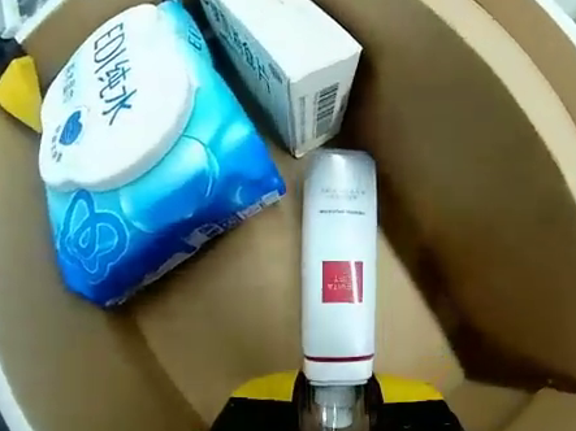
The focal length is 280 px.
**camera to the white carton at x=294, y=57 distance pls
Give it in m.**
about 0.067 m

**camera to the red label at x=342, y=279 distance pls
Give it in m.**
about 0.098 m

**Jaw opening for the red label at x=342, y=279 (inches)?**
about 0.6 in

